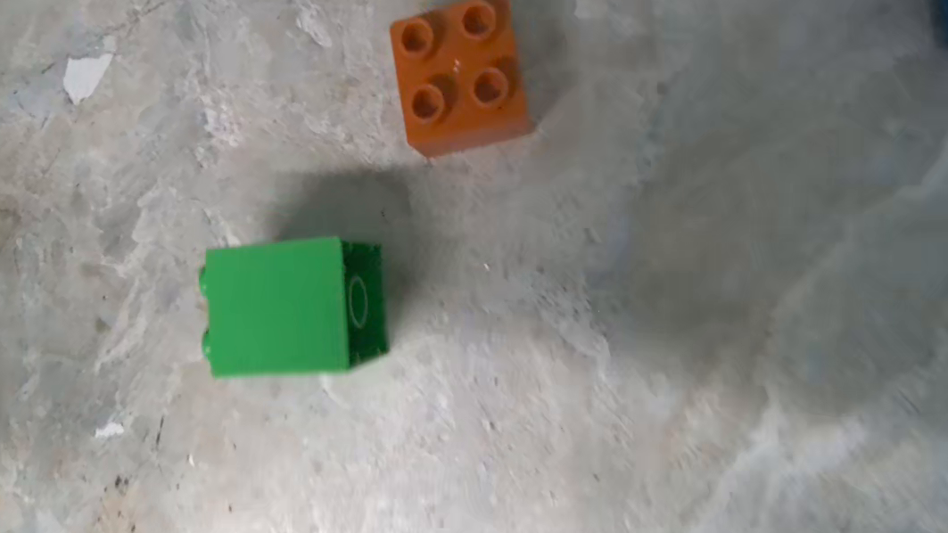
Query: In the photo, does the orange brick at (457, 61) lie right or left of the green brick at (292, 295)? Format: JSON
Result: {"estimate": "right"}
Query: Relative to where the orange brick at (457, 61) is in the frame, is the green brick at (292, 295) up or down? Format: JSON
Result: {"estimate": "down"}
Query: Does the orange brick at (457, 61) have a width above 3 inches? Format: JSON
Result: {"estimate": false}
